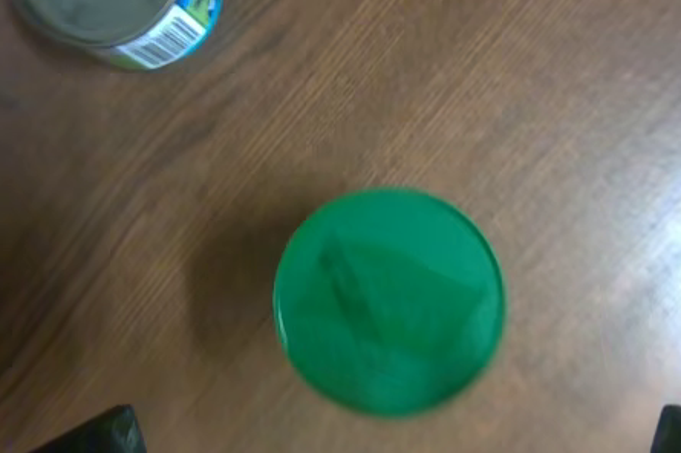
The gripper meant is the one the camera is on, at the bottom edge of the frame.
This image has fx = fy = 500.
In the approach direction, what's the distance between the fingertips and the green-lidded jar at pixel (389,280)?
5.0 centimetres
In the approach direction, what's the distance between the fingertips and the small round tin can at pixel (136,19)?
14.4 centimetres
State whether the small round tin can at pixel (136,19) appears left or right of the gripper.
left
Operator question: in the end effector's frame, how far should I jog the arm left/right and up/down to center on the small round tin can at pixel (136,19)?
left 10.5 centimetres, up 7.3 centimetres
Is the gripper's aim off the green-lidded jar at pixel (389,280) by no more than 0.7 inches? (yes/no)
yes
